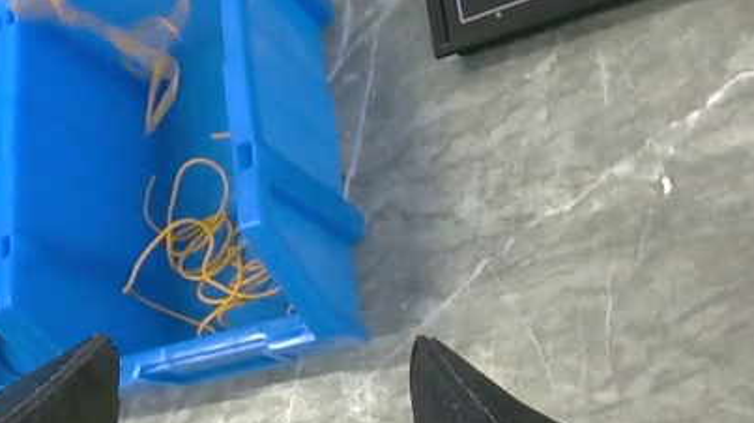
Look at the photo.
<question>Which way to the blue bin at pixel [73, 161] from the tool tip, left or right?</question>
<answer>Left.</answer>
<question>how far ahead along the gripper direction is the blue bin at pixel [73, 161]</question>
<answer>Approx. 8.6 inches.</answer>
